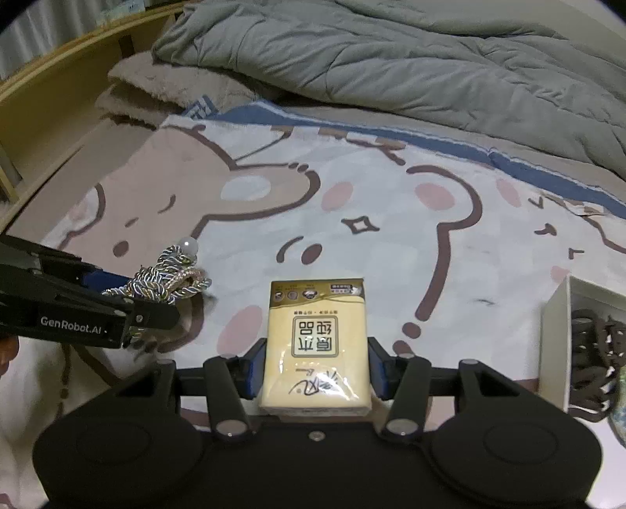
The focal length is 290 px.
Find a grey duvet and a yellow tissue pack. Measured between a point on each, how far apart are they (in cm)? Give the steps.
Grey duvet: pixel (483, 73), depth ≈ 38.8 cm
Yellow tissue pack: pixel (316, 354), depth ≈ 11.7 cm
Offset in the image plane ≈ 51.3 cm
Depth offset = 38.8 − 11.7 = 27.1 cm
Straight-line distance = √(offset in the image plane² + depth offset²) = √(51.3² + 27.1²) = 58.0 cm
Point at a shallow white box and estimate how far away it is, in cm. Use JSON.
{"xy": [551, 356], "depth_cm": 15.6}
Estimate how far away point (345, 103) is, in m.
0.497
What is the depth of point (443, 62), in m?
0.412
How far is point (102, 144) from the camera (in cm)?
51.1
